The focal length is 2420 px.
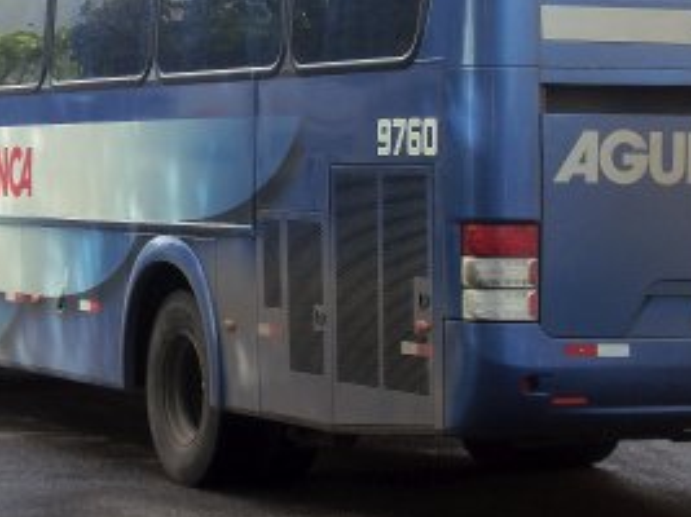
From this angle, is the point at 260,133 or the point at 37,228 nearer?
the point at 260,133

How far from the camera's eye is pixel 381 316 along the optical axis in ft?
31.4

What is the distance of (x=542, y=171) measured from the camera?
903 cm

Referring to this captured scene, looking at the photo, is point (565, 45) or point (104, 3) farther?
point (104, 3)

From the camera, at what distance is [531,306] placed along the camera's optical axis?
29.6 feet

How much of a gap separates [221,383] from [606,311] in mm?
2360

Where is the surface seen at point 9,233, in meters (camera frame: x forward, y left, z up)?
(13.61, 1.89, 0.14)

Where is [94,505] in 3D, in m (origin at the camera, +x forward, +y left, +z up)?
(10.88, 1.12, -1.10)

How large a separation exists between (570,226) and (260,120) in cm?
205

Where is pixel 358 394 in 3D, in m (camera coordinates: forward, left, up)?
(9.75, -0.05, -0.54)

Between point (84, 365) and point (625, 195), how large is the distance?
424cm

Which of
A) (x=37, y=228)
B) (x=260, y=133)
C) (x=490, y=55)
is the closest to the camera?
(x=490, y=55)

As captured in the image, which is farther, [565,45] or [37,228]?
[37,228]

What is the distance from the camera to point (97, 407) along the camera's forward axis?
1529cm

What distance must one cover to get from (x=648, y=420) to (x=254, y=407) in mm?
2044

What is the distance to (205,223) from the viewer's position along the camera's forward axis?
36.4 ft

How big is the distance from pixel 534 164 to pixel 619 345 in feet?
2.50

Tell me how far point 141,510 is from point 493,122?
277 cm

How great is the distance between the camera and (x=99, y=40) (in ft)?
40.6

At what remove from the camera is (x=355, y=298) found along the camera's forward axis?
977 centimetres

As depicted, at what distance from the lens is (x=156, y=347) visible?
11641 millimetres

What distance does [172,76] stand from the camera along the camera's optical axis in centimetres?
1155

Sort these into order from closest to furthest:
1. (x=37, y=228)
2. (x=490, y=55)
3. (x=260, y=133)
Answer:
(x=490, y=55)
(x=260, y=133)
(x=37, y=228)
